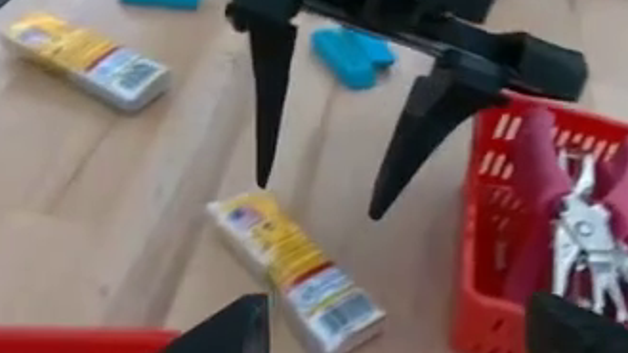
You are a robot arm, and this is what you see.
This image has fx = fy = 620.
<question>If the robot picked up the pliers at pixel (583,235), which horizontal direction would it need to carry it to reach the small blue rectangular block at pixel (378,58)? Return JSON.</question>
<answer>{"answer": "left"}</answer>
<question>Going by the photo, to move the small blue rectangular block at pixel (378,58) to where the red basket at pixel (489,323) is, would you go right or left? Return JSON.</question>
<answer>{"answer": "right"}</answer>
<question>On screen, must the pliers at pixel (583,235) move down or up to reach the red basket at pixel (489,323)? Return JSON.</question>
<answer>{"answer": "down"}</answer>
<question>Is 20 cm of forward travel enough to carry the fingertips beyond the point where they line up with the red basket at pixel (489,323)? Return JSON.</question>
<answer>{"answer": true}</answer>
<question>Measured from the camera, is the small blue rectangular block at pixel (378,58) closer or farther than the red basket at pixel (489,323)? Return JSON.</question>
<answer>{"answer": "farther"}</answer>
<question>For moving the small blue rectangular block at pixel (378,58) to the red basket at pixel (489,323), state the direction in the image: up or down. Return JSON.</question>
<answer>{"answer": "down"}</answer>
